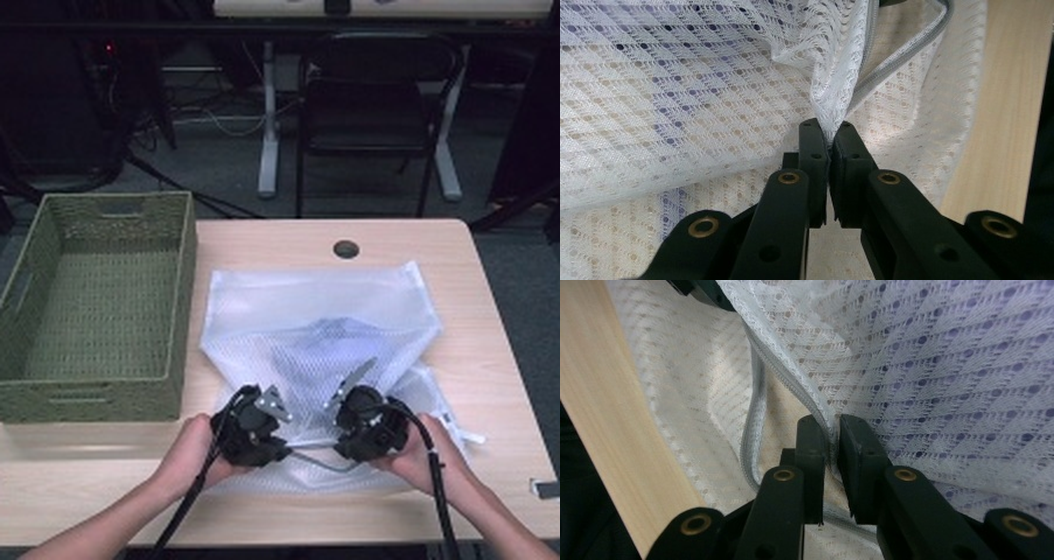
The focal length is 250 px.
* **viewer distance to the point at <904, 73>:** 0.14 meters.
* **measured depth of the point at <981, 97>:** 0.14 meters.
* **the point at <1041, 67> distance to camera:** 0.15 meters.
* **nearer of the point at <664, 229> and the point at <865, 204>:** The point at <865, 204>.
